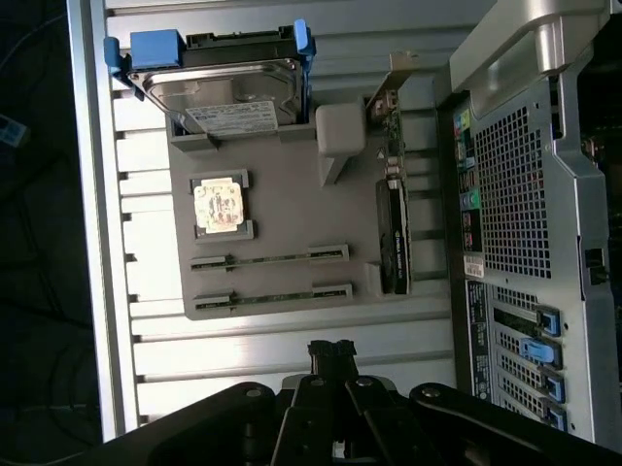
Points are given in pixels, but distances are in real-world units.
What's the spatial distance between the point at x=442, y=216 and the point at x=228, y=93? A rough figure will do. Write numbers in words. Twenty-three centimetres.
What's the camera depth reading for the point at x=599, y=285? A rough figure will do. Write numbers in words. Twenty-one centimetres.
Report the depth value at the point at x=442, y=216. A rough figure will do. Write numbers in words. Thirty-seven centimetres.
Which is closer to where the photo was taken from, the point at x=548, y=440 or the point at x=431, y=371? The point at x=548, y=440.
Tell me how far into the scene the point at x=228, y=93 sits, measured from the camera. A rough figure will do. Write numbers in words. Twenty-five centimetres.
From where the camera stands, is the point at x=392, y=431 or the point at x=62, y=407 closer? The point at x=392, y=431.
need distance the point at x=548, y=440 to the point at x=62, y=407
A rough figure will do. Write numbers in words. One hundred forty-five centimetres.
